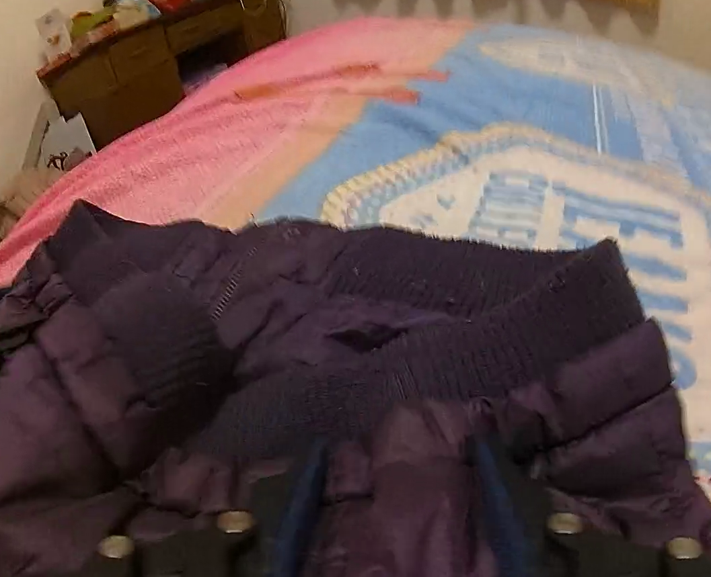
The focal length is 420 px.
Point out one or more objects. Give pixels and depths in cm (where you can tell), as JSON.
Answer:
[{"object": "jacket", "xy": [190, 378]}, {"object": "cluttered brown desk", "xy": [157, 54], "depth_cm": 132.2}]

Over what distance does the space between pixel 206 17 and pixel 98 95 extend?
0.583 m

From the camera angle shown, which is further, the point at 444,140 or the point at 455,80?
the point at 455,80

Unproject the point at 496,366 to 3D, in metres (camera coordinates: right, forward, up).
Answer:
(0.043, 0.121, -0.024)

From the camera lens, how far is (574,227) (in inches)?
10.53

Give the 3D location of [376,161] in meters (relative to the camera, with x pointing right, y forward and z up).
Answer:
(0.018, 0.372, 0.117)

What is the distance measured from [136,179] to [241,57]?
168.9cm

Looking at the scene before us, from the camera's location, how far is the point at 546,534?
0.059 m

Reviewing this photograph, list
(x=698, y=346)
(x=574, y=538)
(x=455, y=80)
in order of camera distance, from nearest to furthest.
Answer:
(x=574, y=538) < (x=698, y=346) < (x=455, y=80)

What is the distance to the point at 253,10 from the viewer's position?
5.371 feet

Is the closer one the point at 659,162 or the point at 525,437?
the point at 525,437

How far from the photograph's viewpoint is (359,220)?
316 mm

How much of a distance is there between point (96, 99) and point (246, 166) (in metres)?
1.372

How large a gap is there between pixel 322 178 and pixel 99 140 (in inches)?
61.26

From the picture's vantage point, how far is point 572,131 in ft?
1.177

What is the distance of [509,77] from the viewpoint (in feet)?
1.630

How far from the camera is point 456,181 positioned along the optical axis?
13.00 inches

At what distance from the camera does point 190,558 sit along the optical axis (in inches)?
2.20
